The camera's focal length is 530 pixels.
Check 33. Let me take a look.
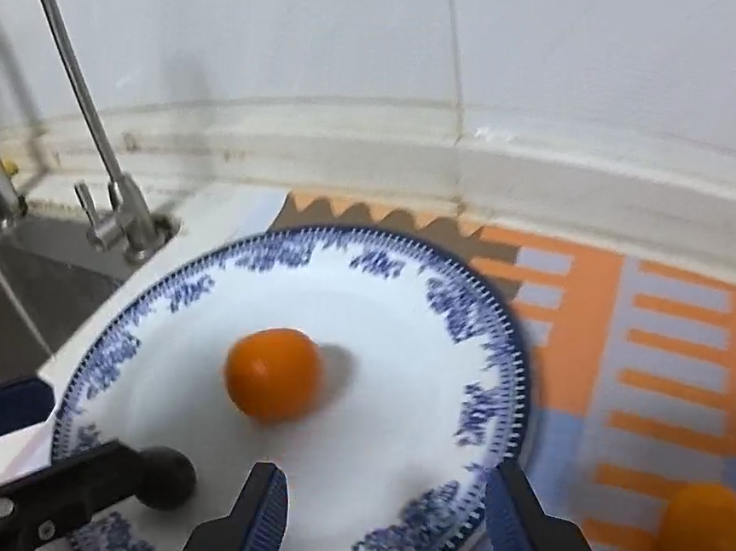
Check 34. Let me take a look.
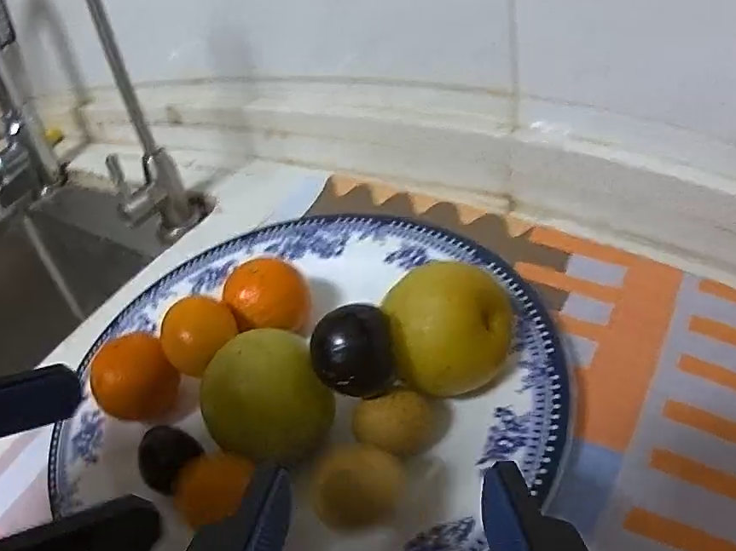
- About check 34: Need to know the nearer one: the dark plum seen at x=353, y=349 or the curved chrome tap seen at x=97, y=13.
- the dark plum
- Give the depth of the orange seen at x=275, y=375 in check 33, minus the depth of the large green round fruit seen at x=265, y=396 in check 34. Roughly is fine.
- 4 cm
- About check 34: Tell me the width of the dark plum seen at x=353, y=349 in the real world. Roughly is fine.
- 3 cm
